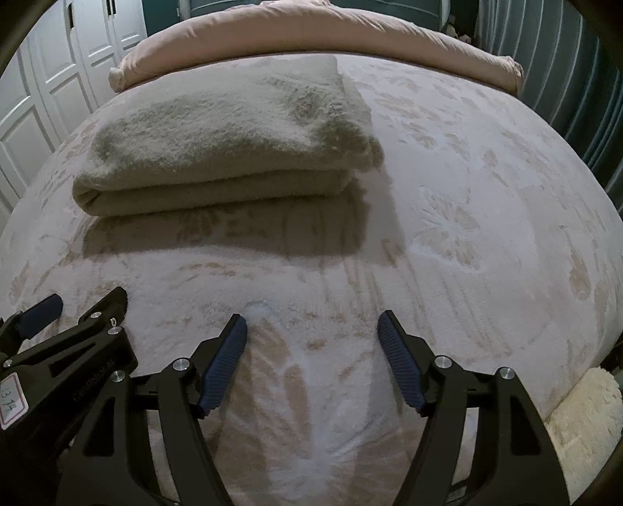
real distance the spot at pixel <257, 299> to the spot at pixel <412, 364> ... 84 millimeters
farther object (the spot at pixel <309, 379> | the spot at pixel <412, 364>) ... the spot at pixel <309, 379>
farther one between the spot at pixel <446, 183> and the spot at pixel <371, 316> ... the spot at pixel <446, 183>
